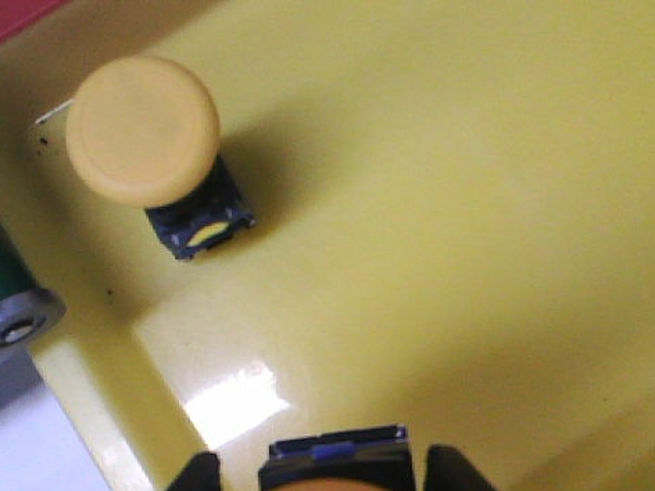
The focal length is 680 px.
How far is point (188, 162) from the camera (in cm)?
17.4
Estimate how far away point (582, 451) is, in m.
0.239
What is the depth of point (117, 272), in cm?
24.9
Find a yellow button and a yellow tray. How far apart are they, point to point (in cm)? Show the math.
Yellow button: pixel (142, 118), depth ~ 17.5 cm
Yellow tray: pixel (507, 255), depth ~ 24.7 cm
Offset in the image plane ~ 11.6 cm
Depth offset = 24.7 - 17.5 = 7.2 cm
Total distance = sqrt(offset in the image plane**2 + depth offset**2) = sqrt(11.6**2 + 7.2**2) = 13.7 cm
